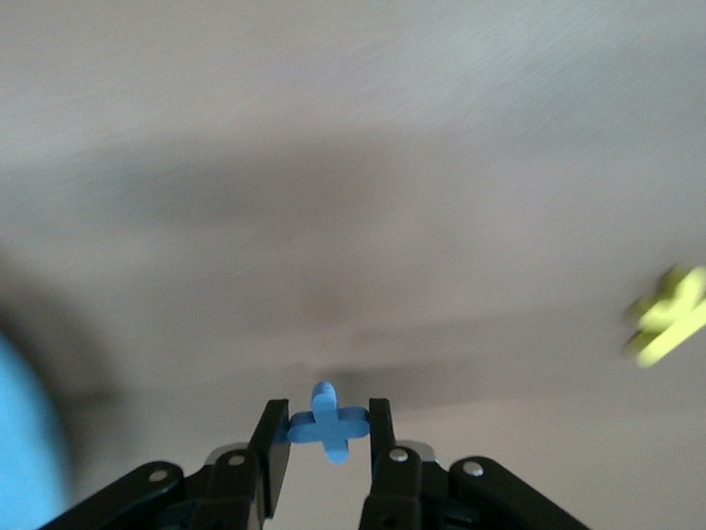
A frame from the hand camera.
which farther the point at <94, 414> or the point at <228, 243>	The point at <94, 414>
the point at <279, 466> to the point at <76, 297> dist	10.6 centimetres
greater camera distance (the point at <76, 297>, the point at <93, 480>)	The point at <93, 480>
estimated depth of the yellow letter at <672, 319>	16.1 centimetres
